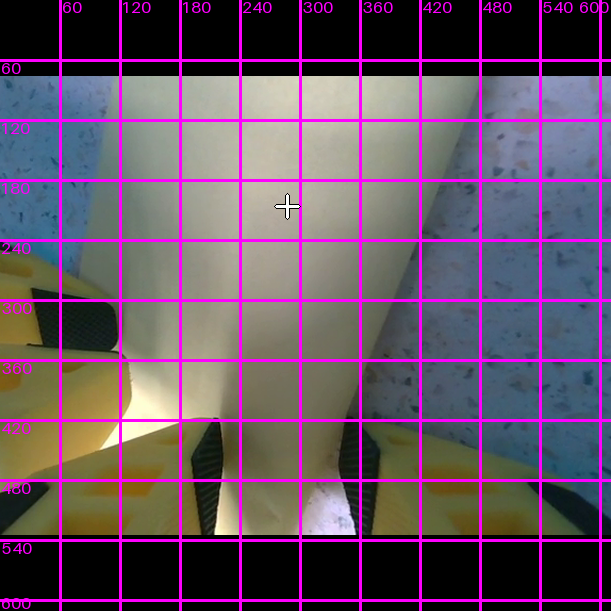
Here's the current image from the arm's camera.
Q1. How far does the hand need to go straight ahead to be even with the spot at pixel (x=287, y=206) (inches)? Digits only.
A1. 0.8

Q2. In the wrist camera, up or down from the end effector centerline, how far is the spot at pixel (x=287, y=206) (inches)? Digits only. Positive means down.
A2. -1.9

